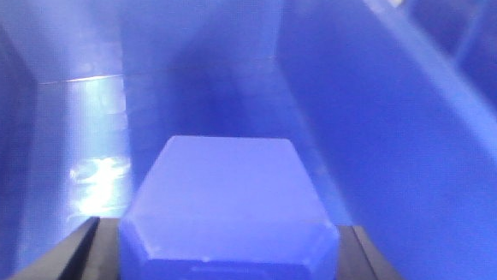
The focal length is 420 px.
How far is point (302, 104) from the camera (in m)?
0.435
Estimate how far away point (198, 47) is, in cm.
48.4
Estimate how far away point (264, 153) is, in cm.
11.8
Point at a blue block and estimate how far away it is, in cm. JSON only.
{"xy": [229, 237], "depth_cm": 8.0}
